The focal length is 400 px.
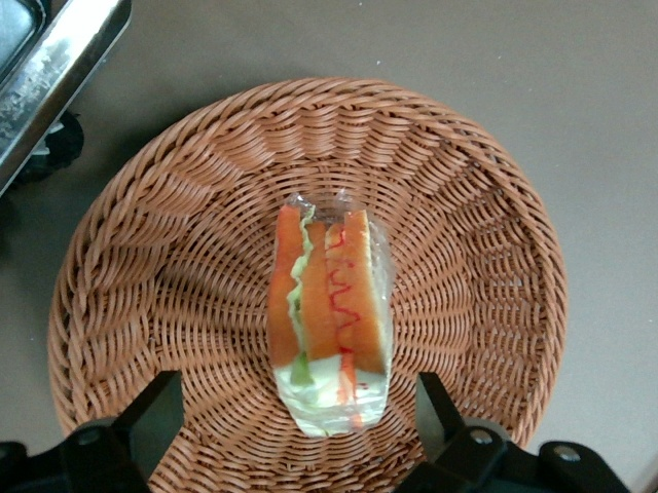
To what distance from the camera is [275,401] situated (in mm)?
263

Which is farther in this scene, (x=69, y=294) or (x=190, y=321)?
(x=190, y=321)

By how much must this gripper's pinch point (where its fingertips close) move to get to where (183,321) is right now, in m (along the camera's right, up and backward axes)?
(-0.078, 0.010, -0.079)

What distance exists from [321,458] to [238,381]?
0.275 feet

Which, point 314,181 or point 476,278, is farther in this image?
point 476,278

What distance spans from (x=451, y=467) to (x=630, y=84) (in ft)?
1.109

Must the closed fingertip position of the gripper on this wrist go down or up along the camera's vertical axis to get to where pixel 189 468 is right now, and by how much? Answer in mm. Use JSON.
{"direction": "down", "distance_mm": 82}

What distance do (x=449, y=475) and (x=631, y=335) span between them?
34.8cm

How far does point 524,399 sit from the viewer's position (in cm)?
25.7

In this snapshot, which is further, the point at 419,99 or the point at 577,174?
the point at 577,174

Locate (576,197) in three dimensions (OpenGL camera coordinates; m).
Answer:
(0.189, 0.042, -0.306)

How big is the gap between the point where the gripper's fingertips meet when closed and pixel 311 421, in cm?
5.8

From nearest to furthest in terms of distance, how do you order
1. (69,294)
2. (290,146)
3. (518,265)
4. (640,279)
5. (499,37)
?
(69,294), (290,146), (518,265), (499,37), (640,279)

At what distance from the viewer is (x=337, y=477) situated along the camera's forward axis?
278mm

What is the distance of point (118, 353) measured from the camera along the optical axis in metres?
0.220

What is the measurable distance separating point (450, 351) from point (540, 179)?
14.5cm

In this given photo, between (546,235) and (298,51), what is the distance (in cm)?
18.7

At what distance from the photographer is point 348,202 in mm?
249

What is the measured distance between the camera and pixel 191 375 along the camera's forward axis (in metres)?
0.248

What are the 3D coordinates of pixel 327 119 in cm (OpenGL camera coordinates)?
(-0.2, 7.1, -21.2)

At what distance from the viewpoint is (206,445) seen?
0.261 metres

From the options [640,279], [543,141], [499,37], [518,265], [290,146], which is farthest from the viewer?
[640,279]

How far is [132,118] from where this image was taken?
0.230 metres

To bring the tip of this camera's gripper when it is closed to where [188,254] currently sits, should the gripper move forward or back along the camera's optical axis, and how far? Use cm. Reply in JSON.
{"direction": "forward", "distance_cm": 7.3}

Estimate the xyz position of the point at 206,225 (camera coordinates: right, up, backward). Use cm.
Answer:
(-7.5, 1.6, -23.8)

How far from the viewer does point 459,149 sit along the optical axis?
22.4cm

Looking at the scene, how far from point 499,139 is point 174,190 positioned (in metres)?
0.221
